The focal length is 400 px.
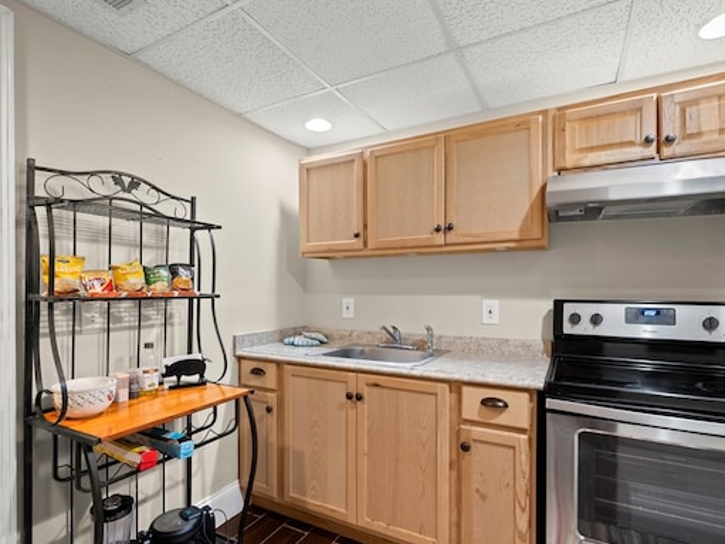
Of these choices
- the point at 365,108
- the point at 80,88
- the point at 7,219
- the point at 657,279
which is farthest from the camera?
the point at 365,108

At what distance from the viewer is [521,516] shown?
63.4 inches

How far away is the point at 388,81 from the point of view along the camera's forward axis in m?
2.01

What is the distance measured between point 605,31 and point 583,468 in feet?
5.52

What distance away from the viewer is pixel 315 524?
214cm

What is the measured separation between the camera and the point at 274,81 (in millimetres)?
1973

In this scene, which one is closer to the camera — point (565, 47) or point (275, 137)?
point (565, 47)

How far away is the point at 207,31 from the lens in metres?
1.59

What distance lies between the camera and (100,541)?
119cm

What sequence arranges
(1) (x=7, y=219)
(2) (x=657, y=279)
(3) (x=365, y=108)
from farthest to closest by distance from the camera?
1. (3) (x=365, y=108)
2. (2) (x=657, y=279)
3. (1) (x=7, y=219)

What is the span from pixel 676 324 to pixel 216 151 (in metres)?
2.40

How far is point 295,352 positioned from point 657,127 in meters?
1.97

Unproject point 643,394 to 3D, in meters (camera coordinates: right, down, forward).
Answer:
(0.99, 0.43, 1.45)

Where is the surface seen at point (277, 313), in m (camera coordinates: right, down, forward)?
(-0.57, 0.27, 2.65)

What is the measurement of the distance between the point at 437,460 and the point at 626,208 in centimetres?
137

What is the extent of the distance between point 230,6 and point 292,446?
2020mm

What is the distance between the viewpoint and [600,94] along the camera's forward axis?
210 centimetres

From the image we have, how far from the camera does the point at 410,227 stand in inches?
86.1

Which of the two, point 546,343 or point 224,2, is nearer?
point 224,2

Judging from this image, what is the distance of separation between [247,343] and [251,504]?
93cm

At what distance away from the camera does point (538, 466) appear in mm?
1601

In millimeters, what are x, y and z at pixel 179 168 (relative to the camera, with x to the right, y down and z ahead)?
(-927, -523, 1999)
